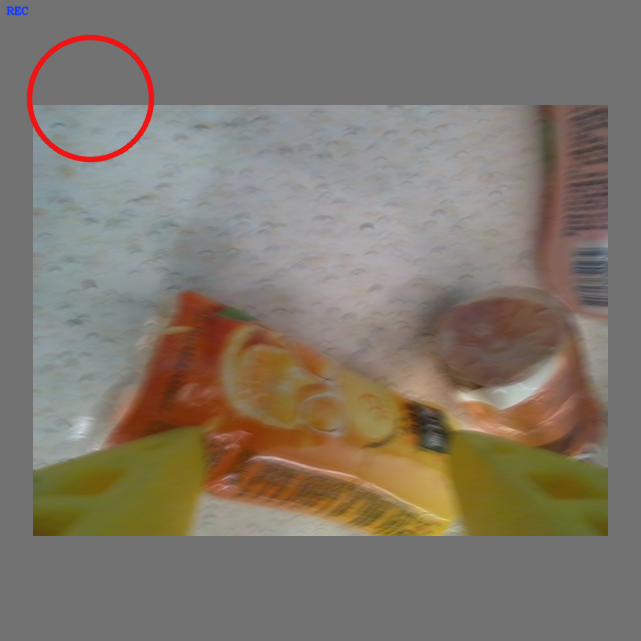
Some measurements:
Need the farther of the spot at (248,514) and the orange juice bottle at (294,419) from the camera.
The spot at (248,514) is further away.
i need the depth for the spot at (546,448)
Close to 14.2 cm.
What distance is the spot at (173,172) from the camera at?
It's about 13.2 cm away.
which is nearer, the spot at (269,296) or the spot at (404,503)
That would be the spot at (404,503).
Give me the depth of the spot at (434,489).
Approximately 12.3 cm.
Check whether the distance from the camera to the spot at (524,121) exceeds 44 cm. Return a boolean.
False
